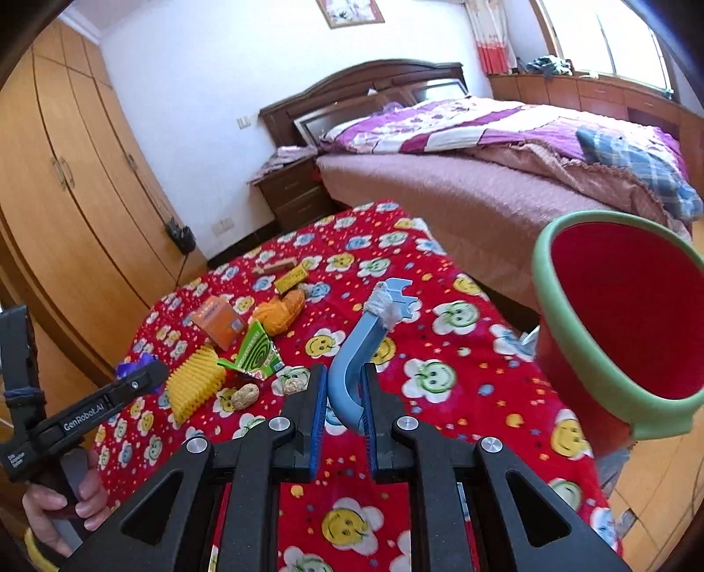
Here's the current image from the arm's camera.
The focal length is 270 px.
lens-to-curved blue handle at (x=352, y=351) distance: 11 centimeters
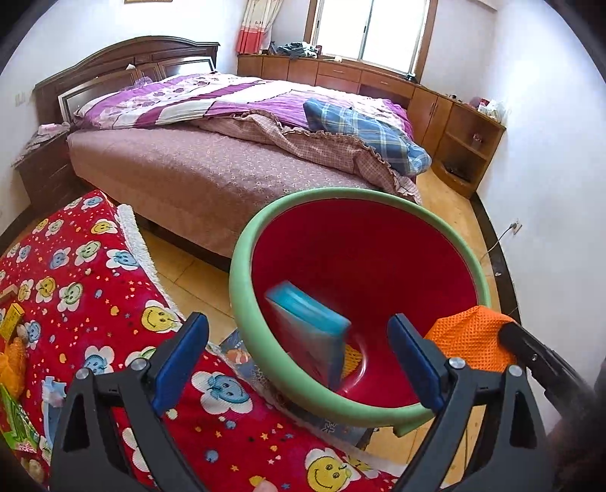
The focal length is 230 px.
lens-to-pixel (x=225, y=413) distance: 11 centimeters
